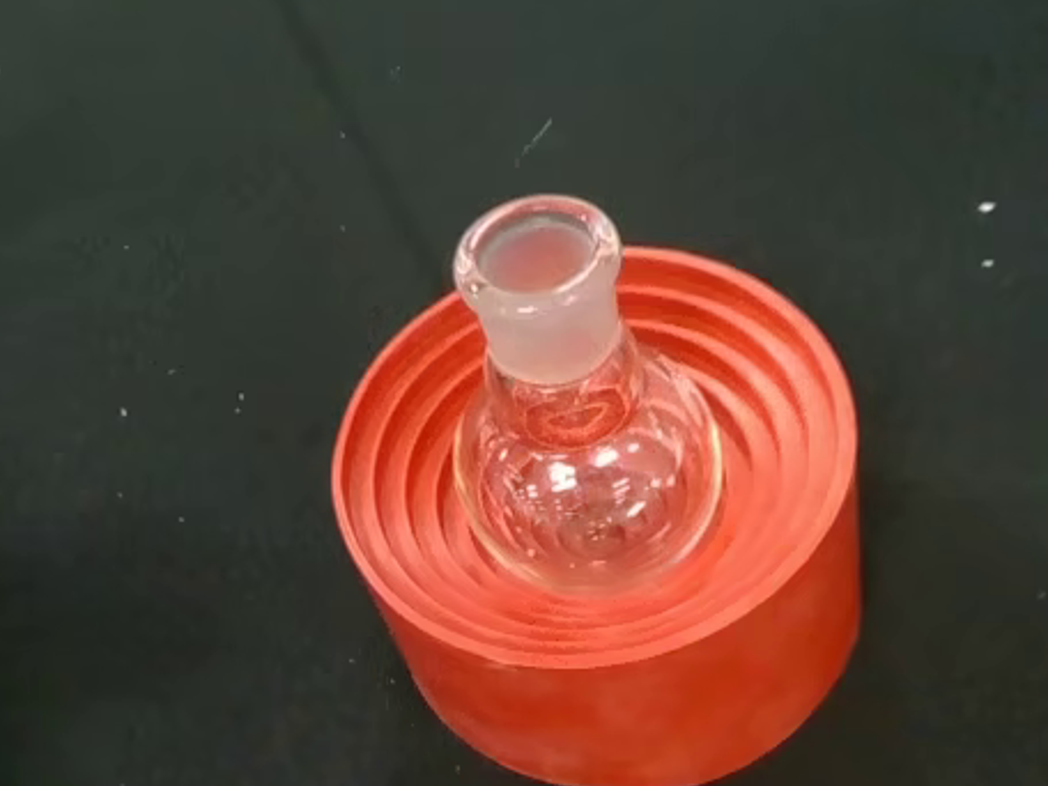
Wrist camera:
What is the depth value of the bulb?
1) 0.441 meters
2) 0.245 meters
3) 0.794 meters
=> 2
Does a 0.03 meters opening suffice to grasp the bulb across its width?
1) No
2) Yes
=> 1
